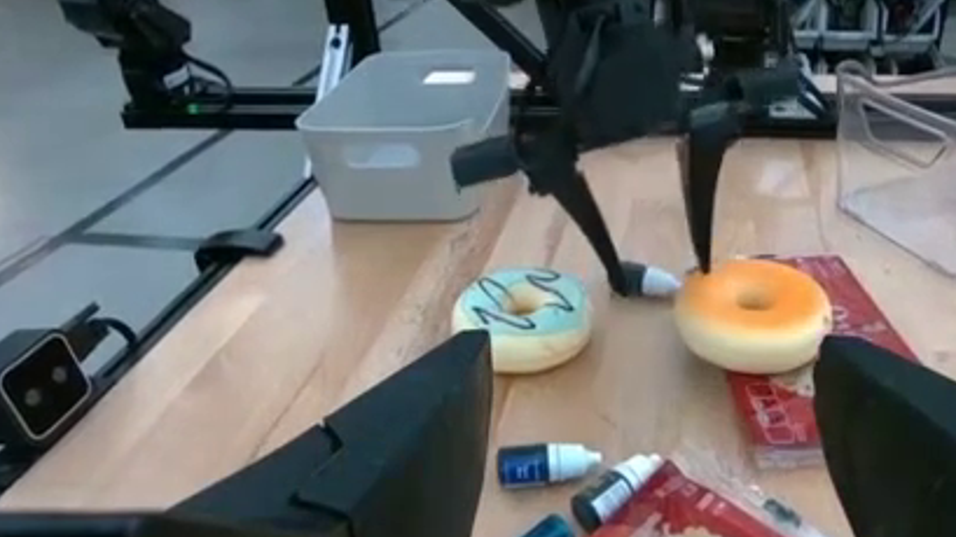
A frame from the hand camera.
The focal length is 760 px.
Operator: Measuring in pixels up from the bottom edge of the photo, is the donut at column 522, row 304 at a greater height than the small bottle at column 543, row 463?
Robot: yes
Operator: When handing tools across in bottom-to-top image order, which of the donut or the small bottle at column 543, row 463 passes over first?
Robot: the small bottle
